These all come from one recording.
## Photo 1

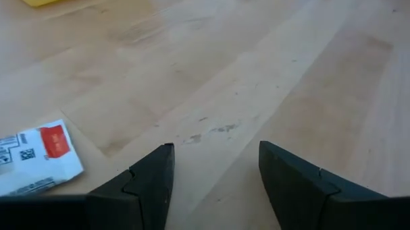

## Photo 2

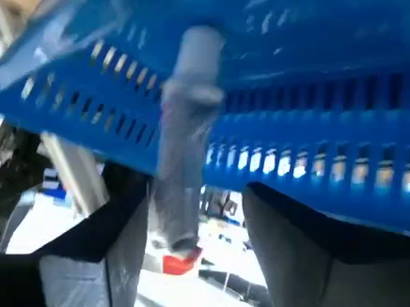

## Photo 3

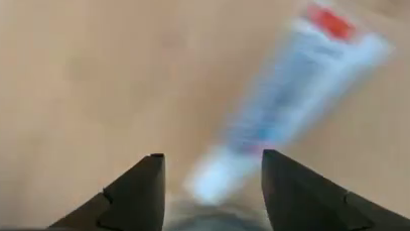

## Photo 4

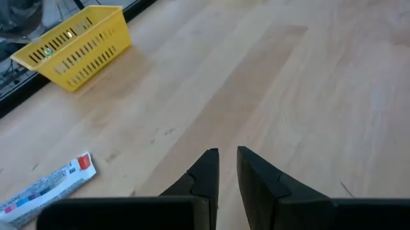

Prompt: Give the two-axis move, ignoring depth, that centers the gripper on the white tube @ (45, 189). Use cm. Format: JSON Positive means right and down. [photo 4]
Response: {"right_cm": -16, "down_cm": 7}

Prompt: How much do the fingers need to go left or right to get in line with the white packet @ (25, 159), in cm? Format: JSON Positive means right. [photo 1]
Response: {"right_cm": -9}

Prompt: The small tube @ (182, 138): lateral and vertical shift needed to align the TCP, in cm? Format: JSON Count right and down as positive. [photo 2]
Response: {"right_cm": 0, "down_cm": -2}

